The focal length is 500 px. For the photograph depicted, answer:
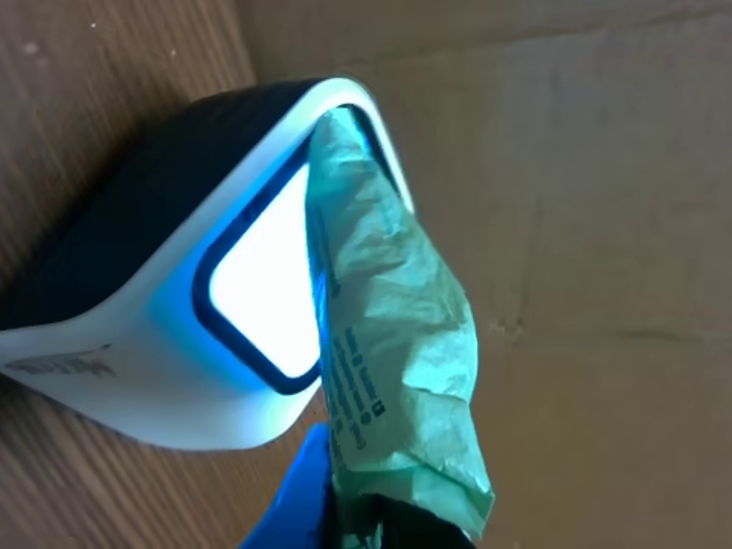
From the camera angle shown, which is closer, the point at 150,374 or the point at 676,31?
the point at 150,374

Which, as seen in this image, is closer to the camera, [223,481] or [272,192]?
[272,192]

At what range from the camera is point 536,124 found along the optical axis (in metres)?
0.212

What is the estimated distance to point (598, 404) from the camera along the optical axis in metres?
0.268

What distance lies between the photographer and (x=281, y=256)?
0.473ft

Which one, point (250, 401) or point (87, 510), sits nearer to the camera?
point (250, 401)

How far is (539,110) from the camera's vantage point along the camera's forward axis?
20.9cm

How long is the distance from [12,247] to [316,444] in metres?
0.123

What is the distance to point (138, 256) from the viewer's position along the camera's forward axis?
0.121 m

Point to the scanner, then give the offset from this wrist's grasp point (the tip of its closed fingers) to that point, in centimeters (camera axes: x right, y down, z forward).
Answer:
[119,351], offset (-6.2, -1.5, 2.8)

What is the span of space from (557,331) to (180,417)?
18.9 cm

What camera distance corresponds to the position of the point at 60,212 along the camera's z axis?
0.160 meters

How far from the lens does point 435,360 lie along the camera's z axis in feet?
0.271

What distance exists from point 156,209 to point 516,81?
0.508ft

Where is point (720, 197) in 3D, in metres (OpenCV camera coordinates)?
(0.144, -0.031, 0.196)

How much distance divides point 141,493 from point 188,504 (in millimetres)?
27

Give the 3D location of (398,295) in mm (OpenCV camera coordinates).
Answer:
(6, 4, 91)

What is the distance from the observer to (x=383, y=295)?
0.091 metres

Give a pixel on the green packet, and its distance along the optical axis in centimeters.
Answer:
(401, 321), 8.7 centimeters
